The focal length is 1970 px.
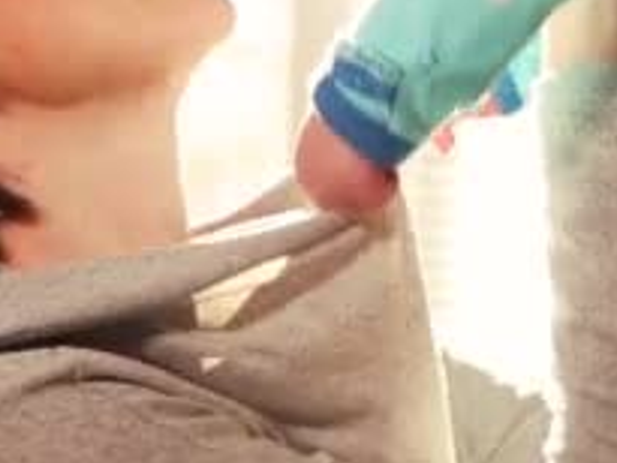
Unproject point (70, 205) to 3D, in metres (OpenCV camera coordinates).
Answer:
(-0.13, -0.01, 1.11)

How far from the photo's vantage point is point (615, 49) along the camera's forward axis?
0.94m

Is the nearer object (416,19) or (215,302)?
(416,19)

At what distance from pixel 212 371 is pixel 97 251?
14 centimetres

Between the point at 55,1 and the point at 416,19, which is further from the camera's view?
the point at 55,1

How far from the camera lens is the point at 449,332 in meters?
1.77

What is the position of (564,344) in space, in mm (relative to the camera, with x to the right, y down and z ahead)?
(119, 52, 915)

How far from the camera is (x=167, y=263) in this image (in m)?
1.00

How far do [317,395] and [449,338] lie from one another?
20.3 inches

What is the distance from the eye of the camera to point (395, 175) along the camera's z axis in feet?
3.03

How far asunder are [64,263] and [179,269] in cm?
10

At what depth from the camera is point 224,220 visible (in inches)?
45.0

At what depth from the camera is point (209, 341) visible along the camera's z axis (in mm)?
1006

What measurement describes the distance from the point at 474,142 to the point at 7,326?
132cm

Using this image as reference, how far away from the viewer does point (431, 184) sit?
7.48 feet

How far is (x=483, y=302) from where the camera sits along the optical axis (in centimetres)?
220

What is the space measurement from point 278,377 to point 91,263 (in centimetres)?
11

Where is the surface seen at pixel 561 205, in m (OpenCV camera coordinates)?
(0.12, -0.01, 0.93)

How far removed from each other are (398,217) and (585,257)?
6.9 inches

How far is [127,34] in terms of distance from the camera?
105 centimetres
